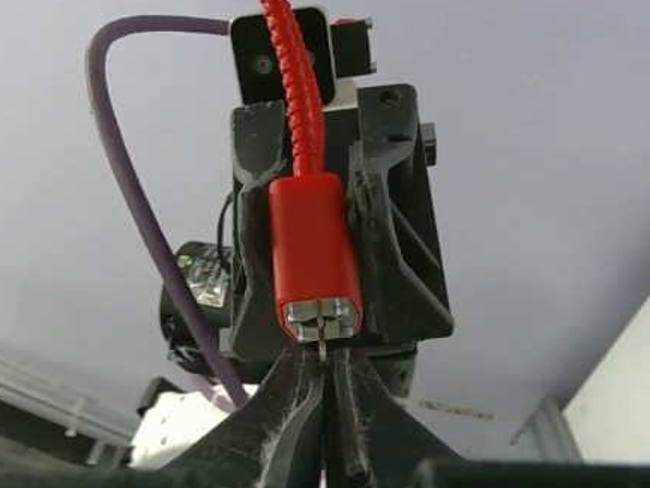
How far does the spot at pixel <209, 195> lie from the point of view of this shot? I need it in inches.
I'd estimate 29.0 inches.
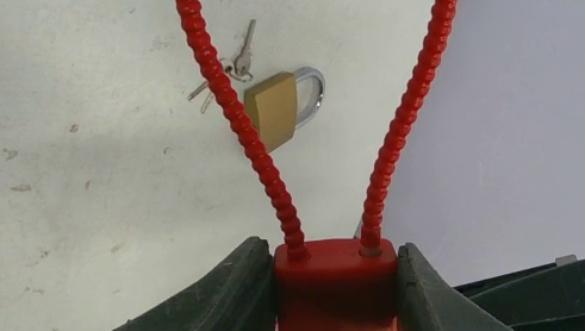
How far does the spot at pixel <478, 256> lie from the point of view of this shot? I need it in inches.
I'd estimate 28.4 inches.
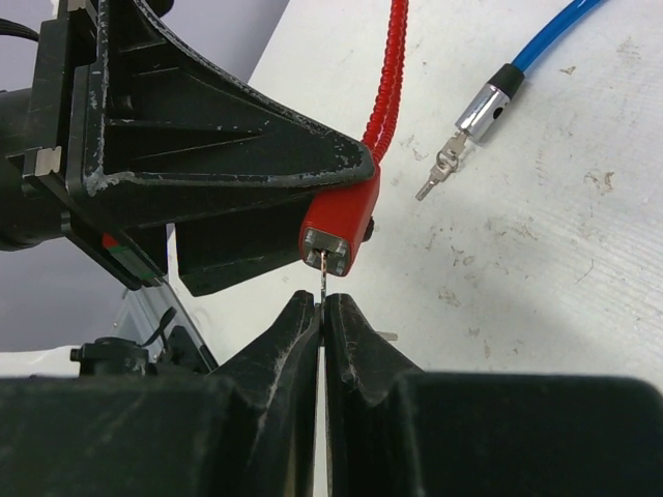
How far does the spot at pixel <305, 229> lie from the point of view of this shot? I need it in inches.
I'd estimate 5.5 inches.
